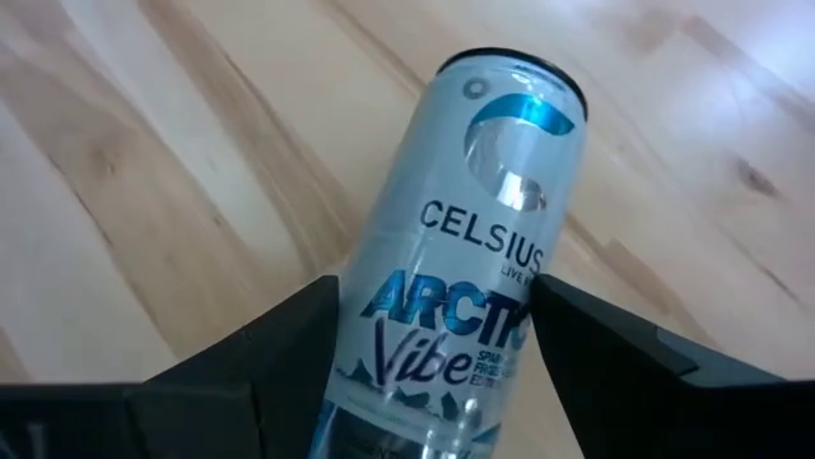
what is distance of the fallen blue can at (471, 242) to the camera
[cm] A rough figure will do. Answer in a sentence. The depth is 10 cm.
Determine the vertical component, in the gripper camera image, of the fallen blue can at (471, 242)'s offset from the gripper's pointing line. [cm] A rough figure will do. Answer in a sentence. Shift 2 cm up to line up.
